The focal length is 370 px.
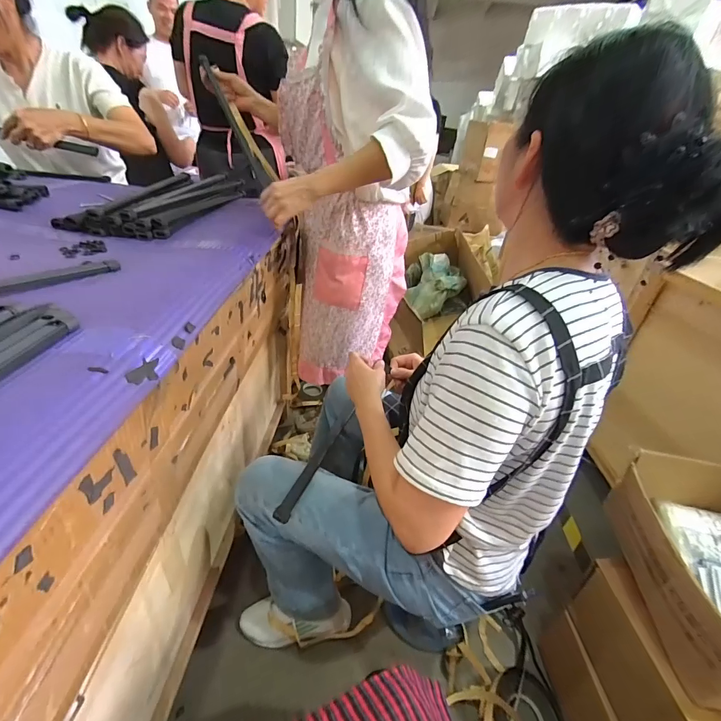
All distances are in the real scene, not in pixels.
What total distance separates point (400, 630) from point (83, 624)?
74.5 centimetres

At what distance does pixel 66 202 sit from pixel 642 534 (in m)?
1.357

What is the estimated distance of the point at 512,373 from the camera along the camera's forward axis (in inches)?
13.96

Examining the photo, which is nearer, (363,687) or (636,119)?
(636,119)

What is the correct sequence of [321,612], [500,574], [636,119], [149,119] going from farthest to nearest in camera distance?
[149,119]
[321,612]
[500,574]
[636,119]

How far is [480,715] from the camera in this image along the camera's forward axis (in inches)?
29.03

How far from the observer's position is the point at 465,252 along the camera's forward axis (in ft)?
5.984

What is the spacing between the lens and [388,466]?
1.509ft

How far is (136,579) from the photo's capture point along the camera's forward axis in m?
0.450

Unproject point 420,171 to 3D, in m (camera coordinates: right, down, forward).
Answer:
(0.111, -0.347, 0.672)

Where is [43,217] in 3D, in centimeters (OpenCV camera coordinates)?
(-63.7, -28.8, 73.7)

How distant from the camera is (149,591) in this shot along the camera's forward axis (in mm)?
550

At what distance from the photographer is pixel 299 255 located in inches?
44.19

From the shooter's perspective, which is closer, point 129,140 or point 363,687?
point 363,687

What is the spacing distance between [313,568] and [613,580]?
56.8cm

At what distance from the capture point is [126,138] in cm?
112.9

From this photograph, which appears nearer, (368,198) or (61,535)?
(61,535)

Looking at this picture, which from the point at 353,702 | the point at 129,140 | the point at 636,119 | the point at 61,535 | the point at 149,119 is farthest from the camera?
the point at 149,119

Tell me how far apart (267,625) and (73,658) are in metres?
0.559

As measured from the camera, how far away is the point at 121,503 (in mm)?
385

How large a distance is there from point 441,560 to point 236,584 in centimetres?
60.9

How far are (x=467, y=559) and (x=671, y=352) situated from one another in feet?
3.047

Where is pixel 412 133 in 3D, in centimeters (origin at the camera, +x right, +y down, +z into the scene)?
(8.7, -37.9, 61.2)
